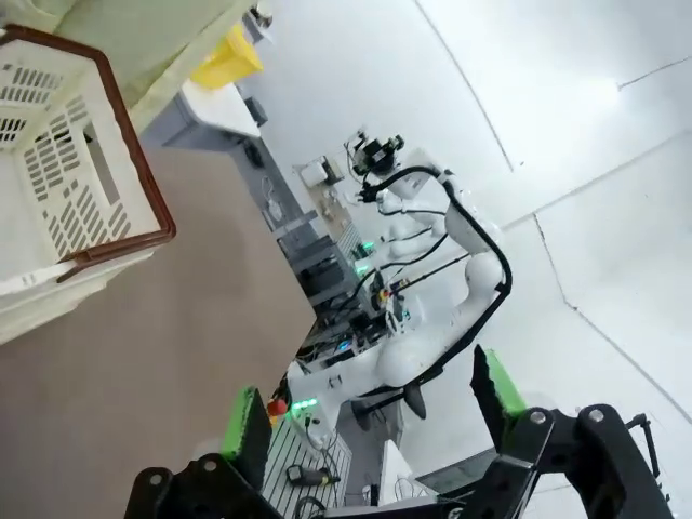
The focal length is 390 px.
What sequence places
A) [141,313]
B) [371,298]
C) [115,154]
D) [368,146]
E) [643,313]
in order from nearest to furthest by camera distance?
[115,154], [141,313], [368,146], [371,298], [643,313]

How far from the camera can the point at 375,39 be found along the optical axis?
13.027 ft

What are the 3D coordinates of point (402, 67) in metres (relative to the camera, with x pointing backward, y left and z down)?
(-4.057, -0.648, -2.278)

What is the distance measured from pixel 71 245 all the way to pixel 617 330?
14.696ft

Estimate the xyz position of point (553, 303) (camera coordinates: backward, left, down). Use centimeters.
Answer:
(-465.3, -272.0, 47.7)

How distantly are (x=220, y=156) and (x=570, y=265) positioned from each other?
4698mm

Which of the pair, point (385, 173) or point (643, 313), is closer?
point (385, 173)

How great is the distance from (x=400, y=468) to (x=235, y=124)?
4.740 feet

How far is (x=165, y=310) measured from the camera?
0.597 meters

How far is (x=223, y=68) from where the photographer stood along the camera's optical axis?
1.193 meters

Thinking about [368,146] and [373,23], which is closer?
[368,146]

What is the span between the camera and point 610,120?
3696mm

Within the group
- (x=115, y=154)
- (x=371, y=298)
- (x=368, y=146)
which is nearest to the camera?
(x=115, y=154)

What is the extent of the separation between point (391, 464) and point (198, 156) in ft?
3.959

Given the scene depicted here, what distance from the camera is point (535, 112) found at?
3909 millimetres

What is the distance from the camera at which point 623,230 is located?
13.731 feet

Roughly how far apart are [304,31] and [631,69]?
157.26 inches

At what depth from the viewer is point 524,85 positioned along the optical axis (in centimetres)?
381.9

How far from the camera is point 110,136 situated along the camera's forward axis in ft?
1.163

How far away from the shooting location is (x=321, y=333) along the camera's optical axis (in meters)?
3.015

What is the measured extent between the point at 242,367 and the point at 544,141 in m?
4.457

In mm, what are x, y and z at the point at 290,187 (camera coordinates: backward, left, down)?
(-4856, 705, -1003)

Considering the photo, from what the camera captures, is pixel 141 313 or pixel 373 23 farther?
pixel 373 23
